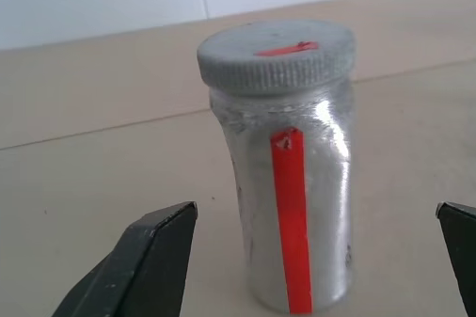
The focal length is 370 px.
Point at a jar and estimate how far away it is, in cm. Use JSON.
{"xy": [285, 167], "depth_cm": 12.6}
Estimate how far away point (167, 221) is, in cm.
8.2
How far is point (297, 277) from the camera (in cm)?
16.2
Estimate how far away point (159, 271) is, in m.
0.073
